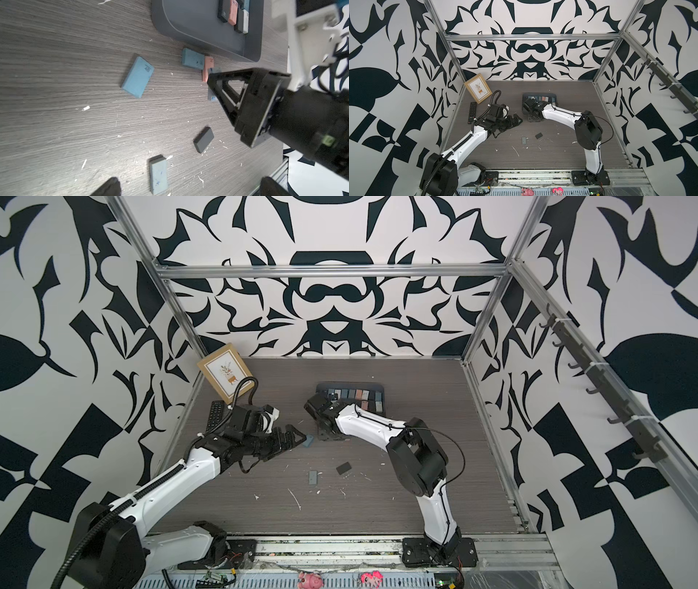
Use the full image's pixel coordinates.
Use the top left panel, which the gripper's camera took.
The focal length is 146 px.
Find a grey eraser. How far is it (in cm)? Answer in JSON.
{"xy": [159, 174], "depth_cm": 21.4}
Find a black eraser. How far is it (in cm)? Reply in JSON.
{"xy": [203, 140], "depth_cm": 27.5}
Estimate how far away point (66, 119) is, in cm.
14.8
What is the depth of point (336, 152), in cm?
10.2
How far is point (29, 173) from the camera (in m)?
0.133
